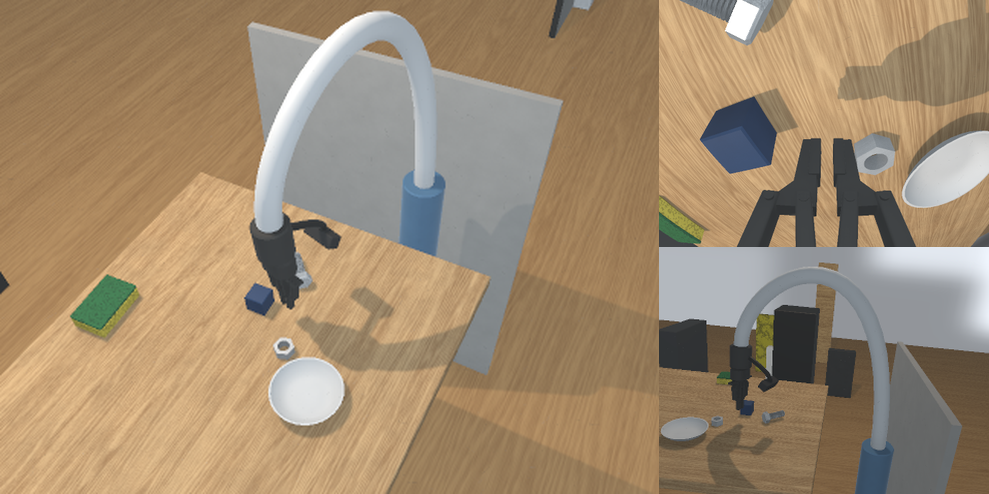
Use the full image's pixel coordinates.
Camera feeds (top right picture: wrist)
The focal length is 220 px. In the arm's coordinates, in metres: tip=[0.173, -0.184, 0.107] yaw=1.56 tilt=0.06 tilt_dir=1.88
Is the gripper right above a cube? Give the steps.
Cube: at (740, 136)
Spot straight below the gripper: (823, 101)
Error right in the image ≈ -0.052 m
Error up in the image ≈ -0.001 m
Image right, in the arm's axes = (cos(yaw), sin(yaw)) = (cos(1.56), sin(1.56)) = (0.011, 1.000)
Image up, in the arm's axes = (-sin(yaw), cos(yaw)) = (-1.000, 0.011)
Move = error right · image right + error up · image up = -0.052 · (0.011, 1.000) + (-0.001) · (-1.000, 0.011) = (0.000, -0.052) m
Goal = tip + move = (0.173, -0.184) + (0.000, -0.052) = (0.173, -0.236) m
Length of the move = √(0.000² + (-0.052)²) = 0.052 m
Lined up (within 0.02 m)? 0.052 ≥ 0.02, so no
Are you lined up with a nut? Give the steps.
Nut: at (872, 148)
Spot straight below the gripper: (823, 101)
Error right in the image ≈ 0.038 m
Error up in the image ≈ -0.035 m
Image right, in the arm's axes = (cos(yaw), sin(yaw)) = (cos(1.56), sin(1.56)) = (0.011, 1.000)
Image up, in the arm's axes = (-sin(yaw), cos(yaw)) = (-1.000, 0.011)
Move = error right · image right + error up · image up = 0.038 · (0.011, 1.000) + (-0.035) · (-1.000, 0.011) = (0.035, 0.038) m
Goal = tip + move = (0.173, -0.184) + (0.035, 0.038) = (0.208, -0.146) m
Length of the move = √(0.035² + 0.038²) = 0.052 m
Lined up (within 0.02 m)? 0.052 ≥ 0.02, so no
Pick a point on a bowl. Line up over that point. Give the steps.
Bowl: at (952, 168)
Spot straight below the gripper: (823, 101)
Error right in the image ≈ 0.147 m
Error up in the image ≈ -0.095 m
Image right, in the arm's axes = (cos(yaw), sin(yaw)) = (cos(1.56), sin(1.56)) = (0.011, 1.000)
Image up, in the arm's axes = (-sin(yaw), cos(yaw)) = (-1.000, 0.011)
Move = error right · image right + error up · image up = 0.147 · (0.011, 1.000) + (-0.095) · (-1.000, 0.011) = (0.097, 0.146) m
Goal = tip + move = (0.173, -0.184) + (0.097, 0.146) = (0.270, -0.038) m
Length of the move = √(0.097² + 0.146²) = 0.175 m
Lined up before the move (within 0.02 m)? 0.175 ≥ 0.02, so no
